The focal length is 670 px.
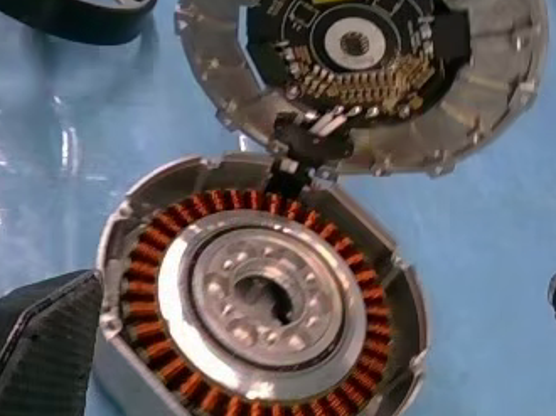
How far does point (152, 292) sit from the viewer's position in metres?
0.169

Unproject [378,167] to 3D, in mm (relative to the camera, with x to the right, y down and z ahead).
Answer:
(30, -11, 197)

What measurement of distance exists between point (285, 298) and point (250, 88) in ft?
0.197

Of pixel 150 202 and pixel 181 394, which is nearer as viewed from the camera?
pixel 181 394

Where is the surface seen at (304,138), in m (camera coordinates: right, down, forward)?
(0.008, -0.020, 0.195)

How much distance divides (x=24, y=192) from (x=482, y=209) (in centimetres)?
17.7

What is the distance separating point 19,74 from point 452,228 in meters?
0.167

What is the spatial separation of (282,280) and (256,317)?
0.016 meters

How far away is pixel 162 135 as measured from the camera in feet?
0.761

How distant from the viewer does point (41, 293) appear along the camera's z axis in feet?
0.276

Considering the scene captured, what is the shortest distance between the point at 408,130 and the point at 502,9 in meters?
0.043

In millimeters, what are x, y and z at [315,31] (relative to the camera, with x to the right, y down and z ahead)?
(10, -46, 176)

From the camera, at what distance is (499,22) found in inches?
6.26

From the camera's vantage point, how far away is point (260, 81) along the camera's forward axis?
0.615 feet

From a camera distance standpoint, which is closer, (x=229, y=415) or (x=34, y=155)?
(x=229, y=415)

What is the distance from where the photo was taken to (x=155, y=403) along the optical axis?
0.150 metres

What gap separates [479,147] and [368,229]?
0.136 ft

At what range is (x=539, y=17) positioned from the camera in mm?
155

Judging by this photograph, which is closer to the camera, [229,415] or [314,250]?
[229,415]

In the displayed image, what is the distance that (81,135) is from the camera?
219mm

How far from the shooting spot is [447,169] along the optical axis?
0.191 m
